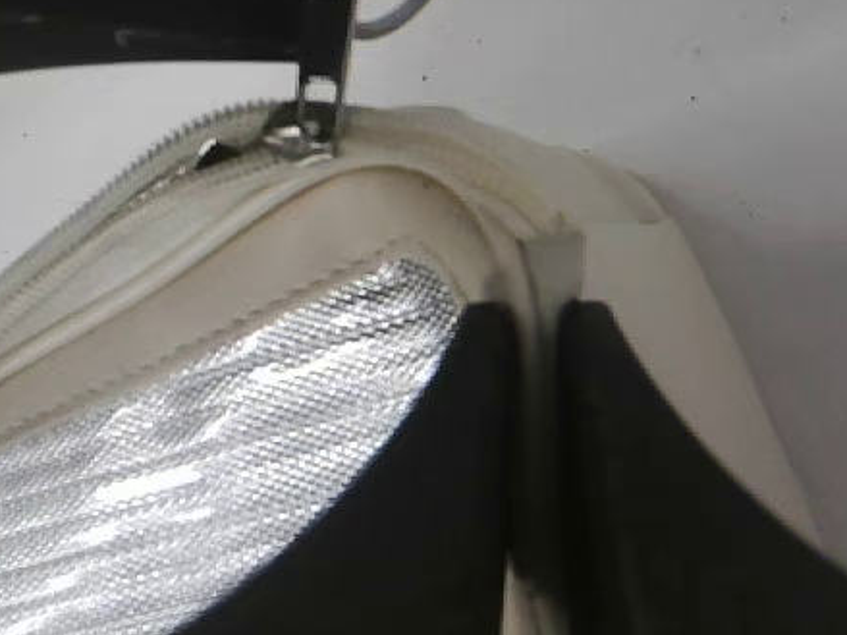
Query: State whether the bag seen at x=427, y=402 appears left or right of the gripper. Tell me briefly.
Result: Easy: left.
